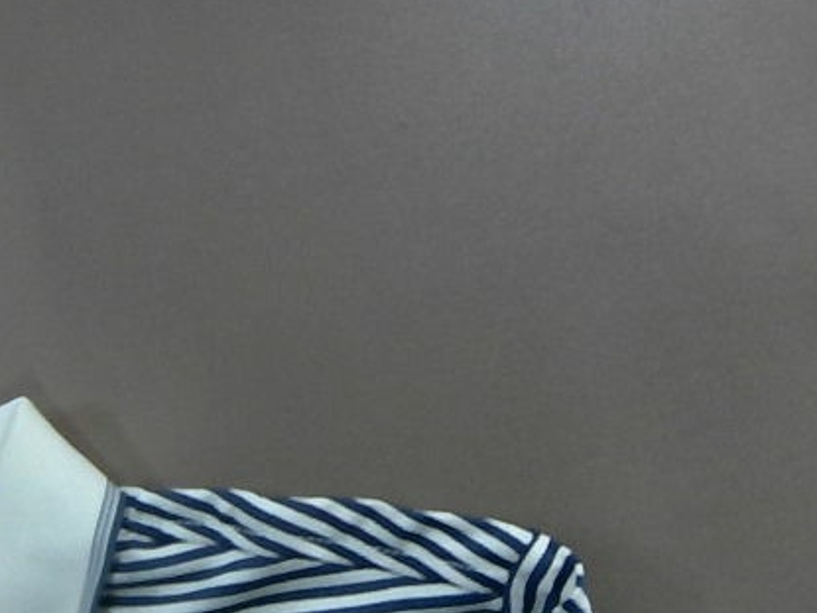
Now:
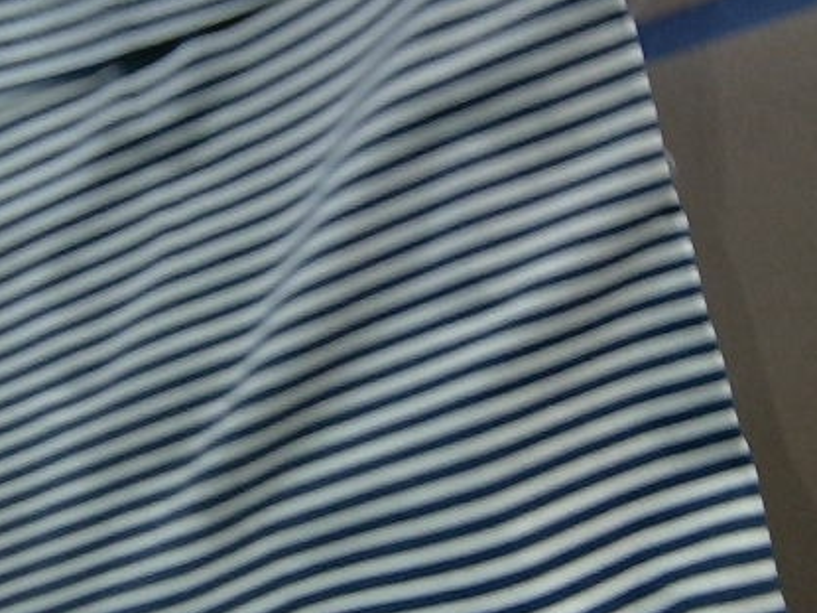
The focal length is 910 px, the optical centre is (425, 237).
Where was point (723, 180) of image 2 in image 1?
out of view
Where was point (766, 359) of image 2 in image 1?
out of view
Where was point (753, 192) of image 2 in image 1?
out of view
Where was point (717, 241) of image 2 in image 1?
out of view
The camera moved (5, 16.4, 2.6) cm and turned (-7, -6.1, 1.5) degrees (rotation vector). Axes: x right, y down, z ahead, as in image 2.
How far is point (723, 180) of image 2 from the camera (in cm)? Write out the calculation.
Same point in image 1: out of view, so can't triangulate
Depth ~ 19.9 cm
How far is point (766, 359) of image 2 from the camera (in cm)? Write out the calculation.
Same point in image 1: out of view, so can't triangulate
Depth ~ 19.6 cm
